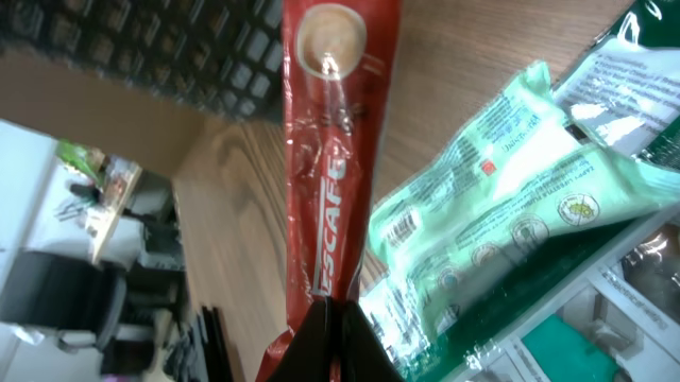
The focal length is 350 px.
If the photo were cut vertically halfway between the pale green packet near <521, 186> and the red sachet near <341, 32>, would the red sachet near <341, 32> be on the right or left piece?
left
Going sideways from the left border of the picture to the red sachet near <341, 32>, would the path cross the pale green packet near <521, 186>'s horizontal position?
no
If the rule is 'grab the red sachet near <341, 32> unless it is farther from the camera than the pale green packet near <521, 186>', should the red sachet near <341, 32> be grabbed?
yes
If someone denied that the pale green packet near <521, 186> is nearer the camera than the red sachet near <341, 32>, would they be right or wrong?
right
